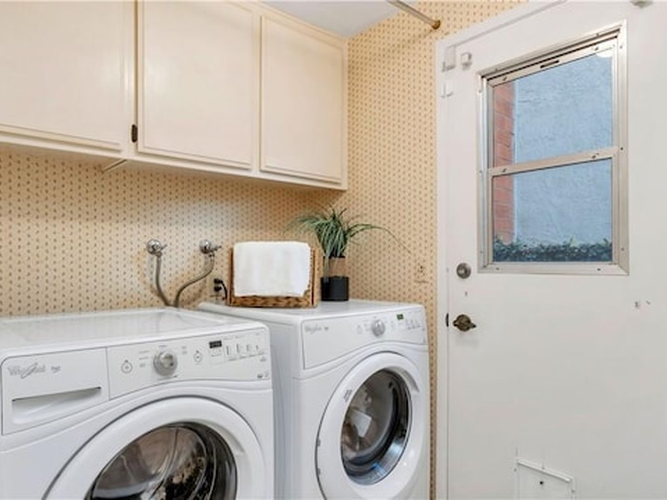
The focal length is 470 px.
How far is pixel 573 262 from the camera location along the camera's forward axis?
5.24ft

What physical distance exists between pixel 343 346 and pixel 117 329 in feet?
2.29

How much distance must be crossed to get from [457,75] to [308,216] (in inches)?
38.8

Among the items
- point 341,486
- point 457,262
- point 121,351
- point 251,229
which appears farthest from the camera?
point 251,229

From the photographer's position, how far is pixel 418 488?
6.01 ft

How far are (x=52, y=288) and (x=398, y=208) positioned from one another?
1.45 m

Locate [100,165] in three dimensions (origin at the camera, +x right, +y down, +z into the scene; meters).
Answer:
(-0.91, -0.33, 1.78)

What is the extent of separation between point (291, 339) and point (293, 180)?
898mm

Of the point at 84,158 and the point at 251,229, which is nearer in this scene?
the point at 84,158

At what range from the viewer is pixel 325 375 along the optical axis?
58.6 inches

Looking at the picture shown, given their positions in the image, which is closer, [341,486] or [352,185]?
[341,486]

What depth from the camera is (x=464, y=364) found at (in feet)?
6.08

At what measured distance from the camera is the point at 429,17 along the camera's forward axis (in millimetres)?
2019

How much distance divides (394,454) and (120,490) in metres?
1.01

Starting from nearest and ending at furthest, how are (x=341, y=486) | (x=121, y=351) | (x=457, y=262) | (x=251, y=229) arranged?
(x=121, y=351)
(x=341, y=486)
(x=457, y=262)
(x=251, y=229)

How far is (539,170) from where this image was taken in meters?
1.69

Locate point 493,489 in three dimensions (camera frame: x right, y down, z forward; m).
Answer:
(0.58, 0.88, 1.76)

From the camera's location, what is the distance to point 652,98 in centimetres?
143

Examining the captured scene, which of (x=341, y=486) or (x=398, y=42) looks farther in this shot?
(x=398, y=42)

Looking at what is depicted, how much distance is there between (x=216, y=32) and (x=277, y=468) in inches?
63.4

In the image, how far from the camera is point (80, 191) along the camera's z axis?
5.84ft

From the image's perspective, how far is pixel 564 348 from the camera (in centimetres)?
160

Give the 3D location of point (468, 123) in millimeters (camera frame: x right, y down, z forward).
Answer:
(524, -494, 1868)
